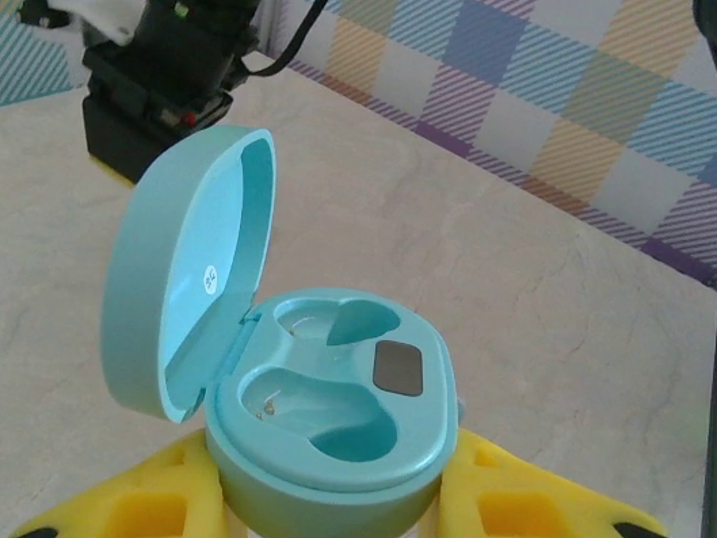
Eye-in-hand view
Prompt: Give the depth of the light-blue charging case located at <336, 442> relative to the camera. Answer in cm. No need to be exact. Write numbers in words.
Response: Eight centimetres.

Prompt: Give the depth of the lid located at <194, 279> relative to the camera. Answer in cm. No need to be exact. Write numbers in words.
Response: Nine centimetres.

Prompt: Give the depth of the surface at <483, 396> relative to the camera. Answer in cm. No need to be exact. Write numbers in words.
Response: Forty-one centimetres.

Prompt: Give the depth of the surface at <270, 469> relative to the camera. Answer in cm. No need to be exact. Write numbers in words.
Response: Seven centimetres.

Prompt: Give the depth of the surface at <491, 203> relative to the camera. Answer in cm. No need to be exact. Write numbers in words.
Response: Sixty-three centimetres.

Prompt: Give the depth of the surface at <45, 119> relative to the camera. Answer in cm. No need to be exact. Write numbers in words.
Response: Fifty-two centimetres.

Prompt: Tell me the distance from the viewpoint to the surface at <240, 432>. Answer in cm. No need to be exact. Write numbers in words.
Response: Seven centimetres.

